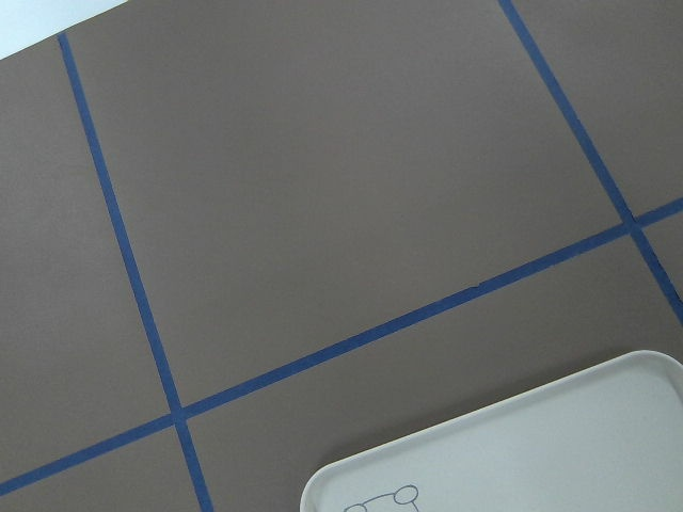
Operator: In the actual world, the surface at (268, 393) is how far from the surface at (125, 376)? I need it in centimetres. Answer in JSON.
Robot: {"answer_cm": 12.7}
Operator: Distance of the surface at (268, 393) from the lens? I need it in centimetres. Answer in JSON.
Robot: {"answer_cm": 40.8}
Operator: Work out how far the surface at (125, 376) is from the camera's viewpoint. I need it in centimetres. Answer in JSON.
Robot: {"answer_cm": 42.5}
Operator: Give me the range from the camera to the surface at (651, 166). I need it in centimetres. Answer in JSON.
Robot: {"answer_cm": 40.5}
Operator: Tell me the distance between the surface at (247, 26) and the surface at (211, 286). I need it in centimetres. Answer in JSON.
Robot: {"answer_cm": 25.4}
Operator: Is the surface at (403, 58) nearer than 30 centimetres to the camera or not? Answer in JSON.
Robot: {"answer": false}
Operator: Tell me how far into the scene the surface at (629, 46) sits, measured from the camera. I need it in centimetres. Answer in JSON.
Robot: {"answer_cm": 42.7}
